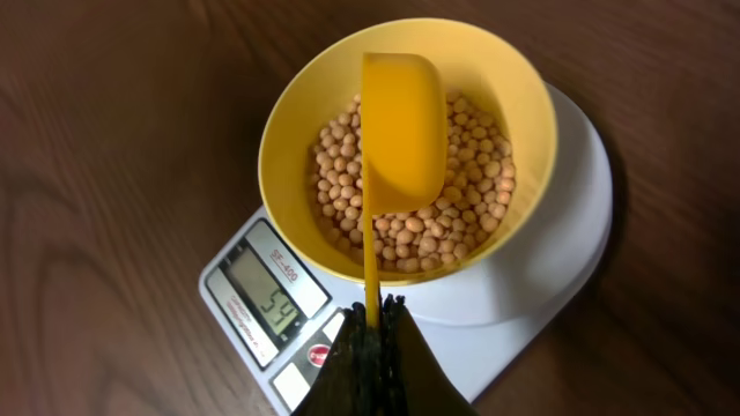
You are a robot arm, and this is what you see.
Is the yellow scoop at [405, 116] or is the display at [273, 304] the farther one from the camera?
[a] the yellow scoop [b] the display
b
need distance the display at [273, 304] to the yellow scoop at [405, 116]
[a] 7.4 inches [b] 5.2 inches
b
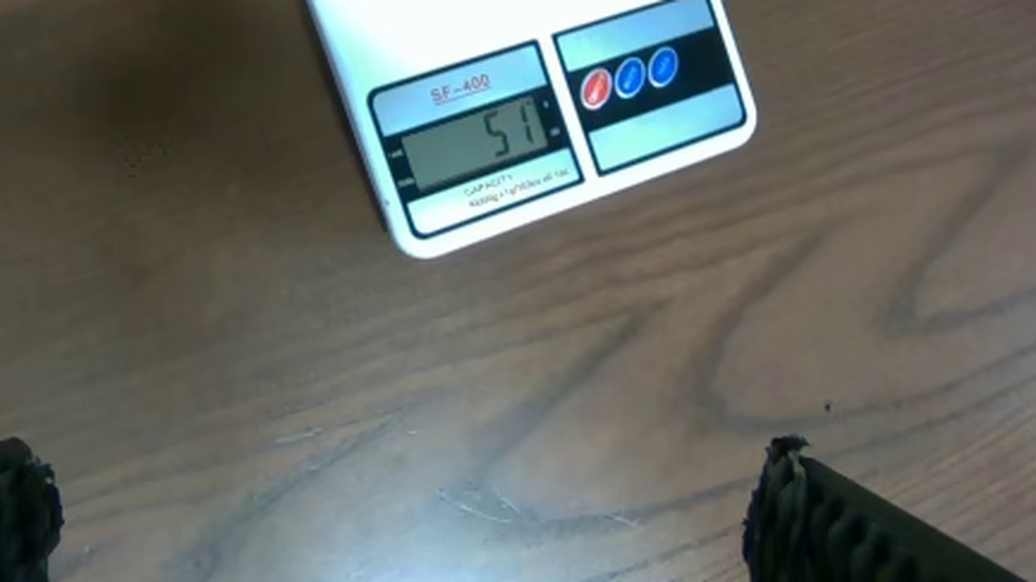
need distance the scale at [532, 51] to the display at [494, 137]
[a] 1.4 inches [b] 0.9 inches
a
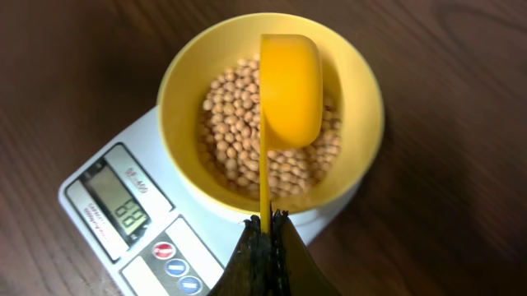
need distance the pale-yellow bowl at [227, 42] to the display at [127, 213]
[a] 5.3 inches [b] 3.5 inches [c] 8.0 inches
a
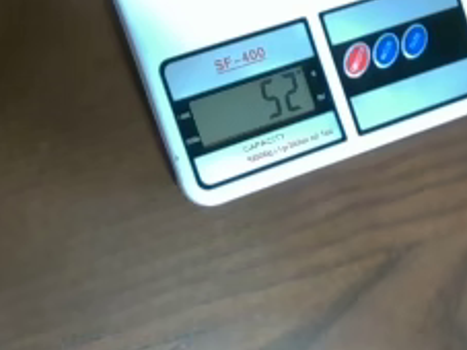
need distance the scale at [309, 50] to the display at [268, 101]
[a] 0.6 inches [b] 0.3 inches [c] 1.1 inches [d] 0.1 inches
c
